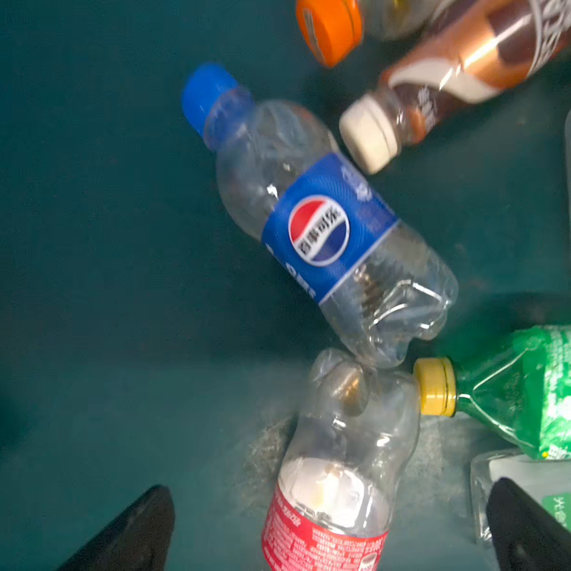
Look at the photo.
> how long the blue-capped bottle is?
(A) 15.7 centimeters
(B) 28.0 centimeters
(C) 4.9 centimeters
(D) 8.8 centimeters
A
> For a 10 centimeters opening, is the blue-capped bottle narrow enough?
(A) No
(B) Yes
B
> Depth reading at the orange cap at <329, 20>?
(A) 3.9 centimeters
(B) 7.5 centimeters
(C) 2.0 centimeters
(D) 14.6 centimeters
D
